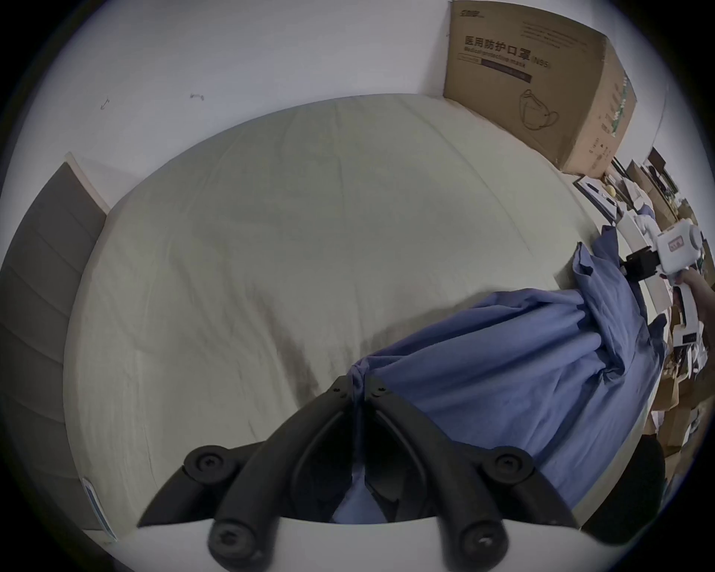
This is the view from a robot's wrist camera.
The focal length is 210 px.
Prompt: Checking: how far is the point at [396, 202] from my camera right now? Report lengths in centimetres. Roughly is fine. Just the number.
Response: 24

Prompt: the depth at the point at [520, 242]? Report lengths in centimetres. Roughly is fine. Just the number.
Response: 21

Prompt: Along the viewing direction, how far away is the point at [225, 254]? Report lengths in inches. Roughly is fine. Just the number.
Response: 8

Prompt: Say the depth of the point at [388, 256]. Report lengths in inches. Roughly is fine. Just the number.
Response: 8

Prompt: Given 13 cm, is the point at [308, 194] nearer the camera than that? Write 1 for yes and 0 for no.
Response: 0

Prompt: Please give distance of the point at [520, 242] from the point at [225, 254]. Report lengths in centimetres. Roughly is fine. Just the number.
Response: 36

